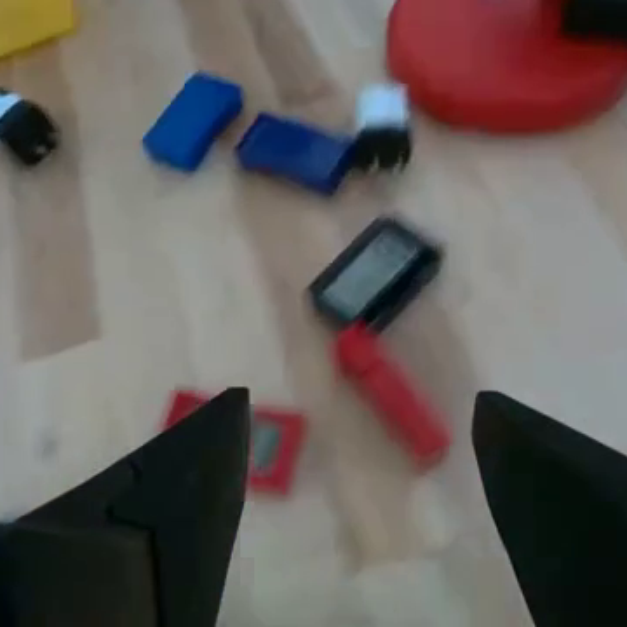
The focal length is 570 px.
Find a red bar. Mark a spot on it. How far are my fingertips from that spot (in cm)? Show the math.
Where the fingertips would meet: pixel (366, 414), depth ≈ 10.9 cm
Red bar: pixel (366, 364), depth ≈ 23.3 cm
Ahead = object depth - fingertip depth = 23.3 - 10.9 = 12.4 cm
Right of the fingertips ≈ 1.2 cm
Down from the fingertips ≈ 0.1 cm
Distance = √(ahead² + right² + down²) = √(12.4² + 1.2² + 0.1²) = 12.5 cm
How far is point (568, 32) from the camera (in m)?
0.303
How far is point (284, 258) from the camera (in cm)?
30.3
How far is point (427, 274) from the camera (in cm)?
27.6
